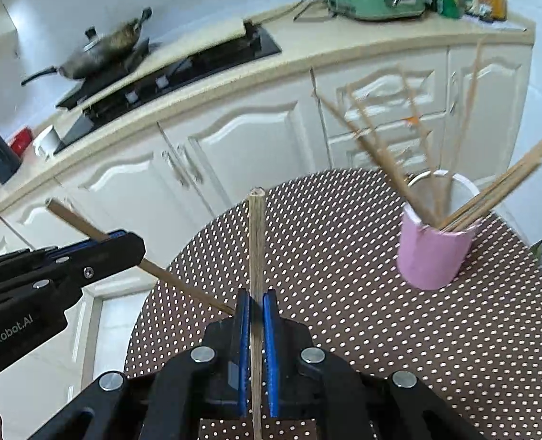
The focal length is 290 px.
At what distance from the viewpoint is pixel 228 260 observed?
1.297ft

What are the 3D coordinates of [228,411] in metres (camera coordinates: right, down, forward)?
(-0.010, 0.049, 0.064)

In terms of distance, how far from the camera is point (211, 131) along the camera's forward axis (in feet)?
2.336

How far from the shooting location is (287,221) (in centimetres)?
41.0

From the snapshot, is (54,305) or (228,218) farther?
(228,218)

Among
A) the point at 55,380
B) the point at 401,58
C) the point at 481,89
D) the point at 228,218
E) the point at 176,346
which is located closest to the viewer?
the point at 176,346

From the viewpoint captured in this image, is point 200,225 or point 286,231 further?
point 200,225

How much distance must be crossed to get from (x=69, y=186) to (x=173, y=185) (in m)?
0.343

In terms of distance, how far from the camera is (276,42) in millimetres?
706

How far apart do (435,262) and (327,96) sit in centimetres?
55.1

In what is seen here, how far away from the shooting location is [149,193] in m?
0.828

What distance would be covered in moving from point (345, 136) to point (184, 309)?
2.064 ft

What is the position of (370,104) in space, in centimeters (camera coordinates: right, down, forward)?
(26.6, -30.5, 70.6)

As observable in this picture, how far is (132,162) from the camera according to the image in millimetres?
739

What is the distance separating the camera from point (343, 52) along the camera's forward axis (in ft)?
1.931

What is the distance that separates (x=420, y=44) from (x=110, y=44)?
848 mm

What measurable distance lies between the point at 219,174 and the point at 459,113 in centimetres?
76.9

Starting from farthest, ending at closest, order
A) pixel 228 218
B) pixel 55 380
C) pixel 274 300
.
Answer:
pixel 55 380 → pixel 228 218 → pixel 274 300

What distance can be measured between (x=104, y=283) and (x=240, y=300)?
4.415ft

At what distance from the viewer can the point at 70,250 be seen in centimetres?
11.5

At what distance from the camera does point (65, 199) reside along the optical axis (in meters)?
0.782

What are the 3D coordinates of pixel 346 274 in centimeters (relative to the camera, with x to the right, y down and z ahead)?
(9.0, 6.3, 33.5)

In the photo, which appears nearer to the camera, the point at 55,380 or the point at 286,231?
the point at 286,231
